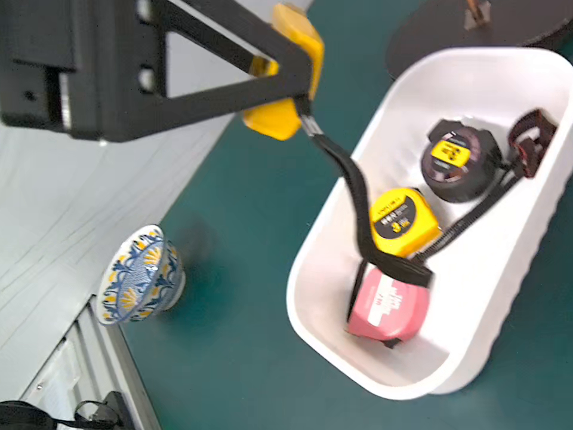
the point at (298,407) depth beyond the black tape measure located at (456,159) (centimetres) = 5.2
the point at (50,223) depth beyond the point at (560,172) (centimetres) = 43.5
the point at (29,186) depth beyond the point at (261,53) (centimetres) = 47.5
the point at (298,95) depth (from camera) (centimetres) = 18.5
